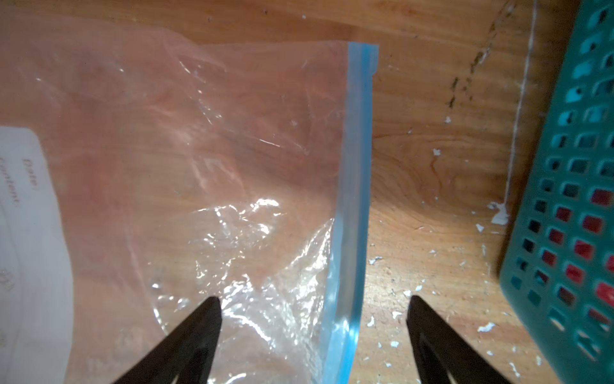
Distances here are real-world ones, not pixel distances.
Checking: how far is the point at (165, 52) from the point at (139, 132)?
about 49 mm
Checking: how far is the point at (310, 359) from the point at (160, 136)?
about 180 mm
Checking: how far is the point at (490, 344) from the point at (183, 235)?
about 229 mm
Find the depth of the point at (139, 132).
about 136 mm
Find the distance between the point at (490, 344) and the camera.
about 154 mm
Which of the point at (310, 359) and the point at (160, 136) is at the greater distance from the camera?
the point at (310, 359)
